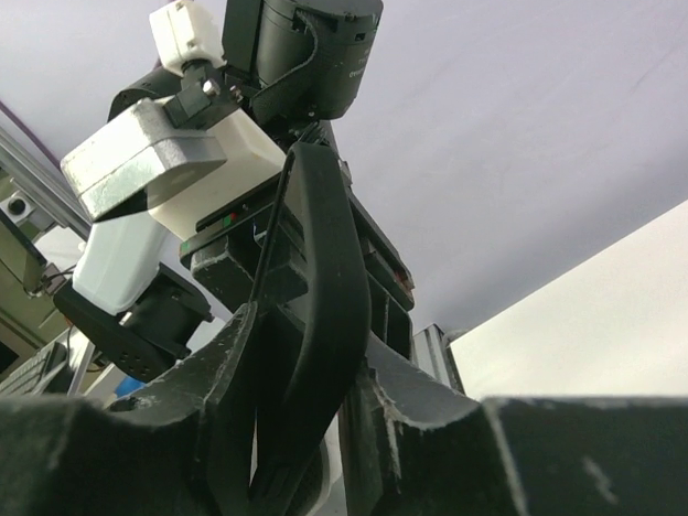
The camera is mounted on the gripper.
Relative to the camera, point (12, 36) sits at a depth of 59.5 cm.
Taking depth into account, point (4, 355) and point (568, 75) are 574.1 cm apart.
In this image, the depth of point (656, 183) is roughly 68.2 cm.
